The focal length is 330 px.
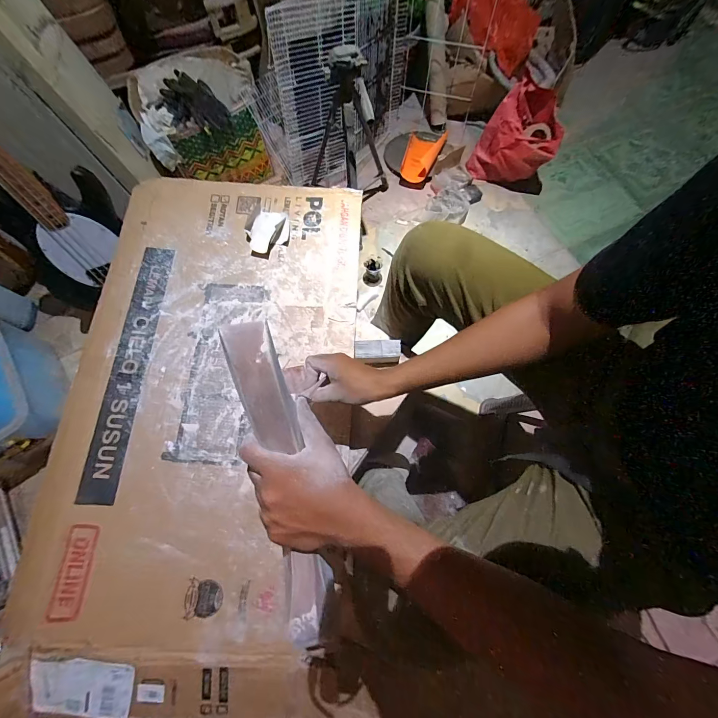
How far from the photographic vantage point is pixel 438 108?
52.71 inches

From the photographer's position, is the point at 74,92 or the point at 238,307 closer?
the point at 238,307

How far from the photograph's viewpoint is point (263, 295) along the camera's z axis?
691mm

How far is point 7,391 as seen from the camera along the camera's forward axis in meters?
0.883

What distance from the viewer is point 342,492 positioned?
0.314 m

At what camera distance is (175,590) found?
52.5 cm

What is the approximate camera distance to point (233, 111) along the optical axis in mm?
1062

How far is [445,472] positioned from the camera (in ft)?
3.227

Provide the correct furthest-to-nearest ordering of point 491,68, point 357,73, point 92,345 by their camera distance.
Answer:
point 491,68
point 357,73
point 92,345

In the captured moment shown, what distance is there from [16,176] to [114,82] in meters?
0.664

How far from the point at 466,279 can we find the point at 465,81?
49.19 inches

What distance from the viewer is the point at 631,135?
137.6 cm

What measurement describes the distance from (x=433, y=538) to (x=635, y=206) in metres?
1.580

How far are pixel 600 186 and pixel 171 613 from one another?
6.047 ft

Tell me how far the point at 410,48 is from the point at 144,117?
96.4 centimetres

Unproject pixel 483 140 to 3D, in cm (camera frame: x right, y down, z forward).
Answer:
(46.4, -81.4, 121.4)

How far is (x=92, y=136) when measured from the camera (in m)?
0.883

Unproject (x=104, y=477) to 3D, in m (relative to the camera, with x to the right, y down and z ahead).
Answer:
(-0.441, 0.205, 0.565)

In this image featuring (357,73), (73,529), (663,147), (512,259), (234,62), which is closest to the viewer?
(512,259)

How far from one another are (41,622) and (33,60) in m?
1.138

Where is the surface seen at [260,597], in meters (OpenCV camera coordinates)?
(-0.160, 0.389, 0.531)

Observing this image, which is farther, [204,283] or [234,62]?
[234,62]

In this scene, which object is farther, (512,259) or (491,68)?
(491,68)
